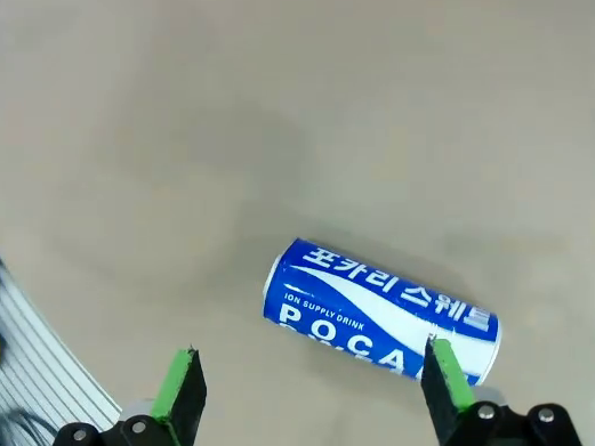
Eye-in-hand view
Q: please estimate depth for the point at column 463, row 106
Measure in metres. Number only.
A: 0.241
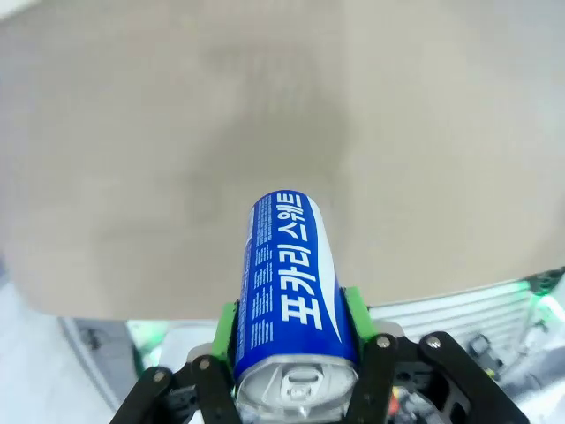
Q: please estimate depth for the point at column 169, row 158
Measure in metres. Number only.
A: 0.258
